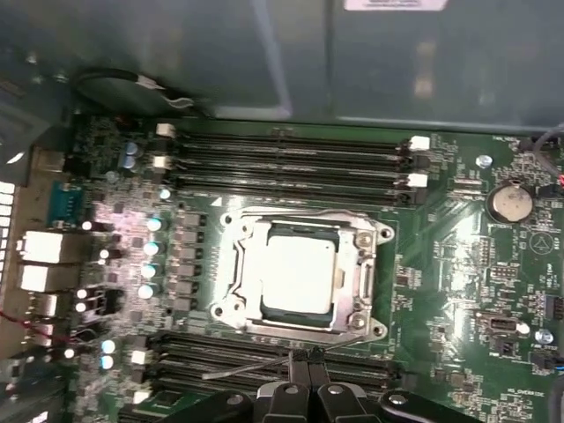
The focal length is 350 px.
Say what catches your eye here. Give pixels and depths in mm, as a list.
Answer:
- thin metal locking lever (242,370): 201 mm
- cpu cover (249,235): 208 mm

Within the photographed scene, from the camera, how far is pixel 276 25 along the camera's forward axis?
0.12 meters

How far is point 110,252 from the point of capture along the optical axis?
0.706 ft

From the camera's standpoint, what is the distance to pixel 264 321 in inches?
7.98

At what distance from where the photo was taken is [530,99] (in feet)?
0.52

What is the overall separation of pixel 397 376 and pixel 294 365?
0.237 feet

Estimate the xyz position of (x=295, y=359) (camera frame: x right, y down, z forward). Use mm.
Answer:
(6, 61, 149)

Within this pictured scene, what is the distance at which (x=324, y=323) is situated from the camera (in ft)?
0.65

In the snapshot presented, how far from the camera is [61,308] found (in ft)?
0.71

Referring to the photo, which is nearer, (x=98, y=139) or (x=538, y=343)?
(x=538, y=343)

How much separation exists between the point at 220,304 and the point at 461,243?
14.4cm

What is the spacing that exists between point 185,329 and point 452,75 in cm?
19.6

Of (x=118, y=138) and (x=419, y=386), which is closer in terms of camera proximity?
(x=419, y=386)

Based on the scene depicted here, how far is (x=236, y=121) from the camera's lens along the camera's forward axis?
0.729 feet

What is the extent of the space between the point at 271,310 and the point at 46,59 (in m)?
0.17

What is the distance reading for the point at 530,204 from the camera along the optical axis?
0.618 ft

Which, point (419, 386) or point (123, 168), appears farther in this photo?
point (123, 168)

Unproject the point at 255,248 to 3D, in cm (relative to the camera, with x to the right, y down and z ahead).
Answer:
(-1.5, 1.8, 20.6)
